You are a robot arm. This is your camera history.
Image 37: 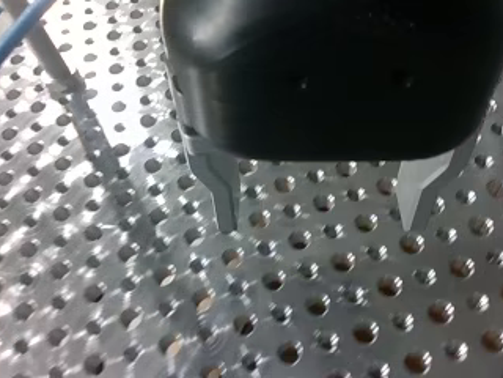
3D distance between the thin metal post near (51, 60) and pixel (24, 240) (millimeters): 93
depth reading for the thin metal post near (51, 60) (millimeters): 251
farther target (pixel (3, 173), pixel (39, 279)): pixel (3, 173)
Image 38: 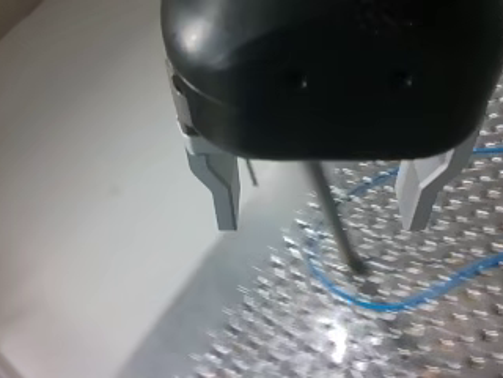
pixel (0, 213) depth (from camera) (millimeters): 1598
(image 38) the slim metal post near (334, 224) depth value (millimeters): 298
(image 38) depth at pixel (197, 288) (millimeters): 386
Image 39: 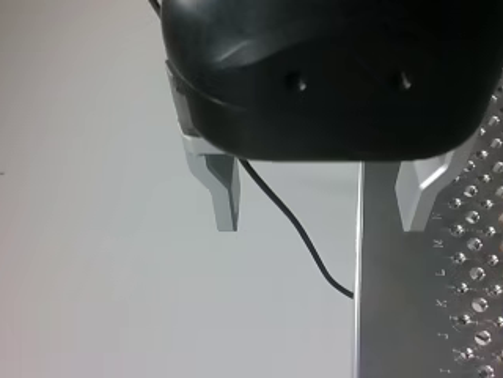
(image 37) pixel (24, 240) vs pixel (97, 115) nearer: pixel (24, 240)
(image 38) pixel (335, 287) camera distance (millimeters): 348
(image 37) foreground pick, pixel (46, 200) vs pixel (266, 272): pixel (266, 272)
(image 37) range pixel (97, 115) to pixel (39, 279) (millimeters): 89
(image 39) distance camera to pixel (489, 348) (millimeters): 271
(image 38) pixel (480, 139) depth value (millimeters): 377
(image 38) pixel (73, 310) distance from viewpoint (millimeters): 1291
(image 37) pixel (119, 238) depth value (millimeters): 210
